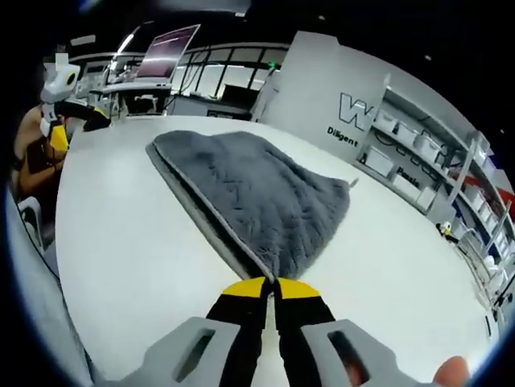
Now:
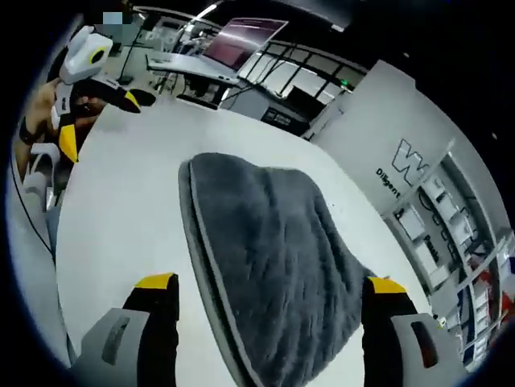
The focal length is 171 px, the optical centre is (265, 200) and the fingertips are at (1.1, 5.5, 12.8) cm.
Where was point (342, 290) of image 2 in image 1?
[311, 189]
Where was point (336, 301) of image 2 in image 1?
[306, 192]
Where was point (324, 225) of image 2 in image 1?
[276, 156]
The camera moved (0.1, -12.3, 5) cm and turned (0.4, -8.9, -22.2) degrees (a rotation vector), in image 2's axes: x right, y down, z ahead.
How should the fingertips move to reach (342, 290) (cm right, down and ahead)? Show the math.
Same point in image 1: (311, 189)
Lens distortion: too large to triangulate
Depth ≈ 22.7 cm
Right of the camera ≈ 12.2 cm
Down from the camera ≈ 14.3 cm
Offset = (right, down, depth) - fingertips = (12.2, 14.3, 22.7) - (1.1, 5.5, 12.8) = (11.1, 8.8, 9.9) cm
Between the fingers? no
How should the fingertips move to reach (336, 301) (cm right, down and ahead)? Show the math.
Same point in image 1: (306, 192)
Lens distortion: too large to triangulate
Depth ≈ 20.5 cm
Right of the camera ≈ 10.5 cm
Down from the camera ≈ 14.9 cm
Offset = (right, down, depth) - fingertips = (10.5, 14.9, 20.5) - (1.1, 5.5, 12.8) = (9.4, 9.4, 7.7) cm
Between the fingers? no
